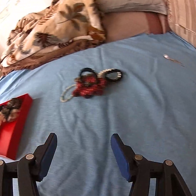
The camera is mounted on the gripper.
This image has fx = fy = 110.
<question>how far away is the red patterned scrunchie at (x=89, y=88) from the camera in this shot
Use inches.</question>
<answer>10.7 in</answer>
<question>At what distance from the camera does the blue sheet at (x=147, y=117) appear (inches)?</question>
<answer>8.4 in</answer>
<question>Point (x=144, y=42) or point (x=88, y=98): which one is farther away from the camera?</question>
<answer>Point (x=144, y=42)</answer>
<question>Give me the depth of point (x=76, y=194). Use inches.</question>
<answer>5.4 in</answer>
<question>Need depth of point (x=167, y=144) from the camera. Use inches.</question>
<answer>6.4 in</answer>
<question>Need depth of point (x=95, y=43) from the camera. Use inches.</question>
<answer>19.8 in</answer>
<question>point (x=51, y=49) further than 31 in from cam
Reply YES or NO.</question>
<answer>NO</answer>
